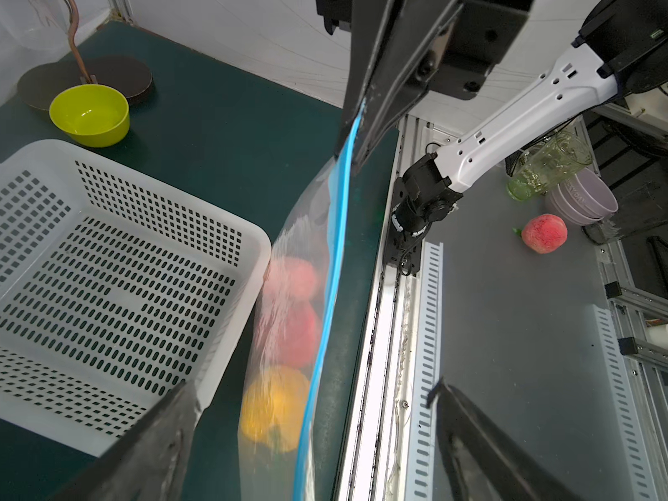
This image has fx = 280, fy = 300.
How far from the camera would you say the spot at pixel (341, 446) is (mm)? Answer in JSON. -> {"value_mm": 395}
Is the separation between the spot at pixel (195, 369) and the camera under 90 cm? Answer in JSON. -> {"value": true}
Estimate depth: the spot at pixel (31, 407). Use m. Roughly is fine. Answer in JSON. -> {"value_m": 0.25}
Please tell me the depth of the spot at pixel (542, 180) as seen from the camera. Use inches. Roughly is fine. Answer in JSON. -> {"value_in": 26}
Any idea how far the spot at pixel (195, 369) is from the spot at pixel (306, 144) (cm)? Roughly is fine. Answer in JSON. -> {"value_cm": 44}
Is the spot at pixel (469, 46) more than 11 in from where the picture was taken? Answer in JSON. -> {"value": false}
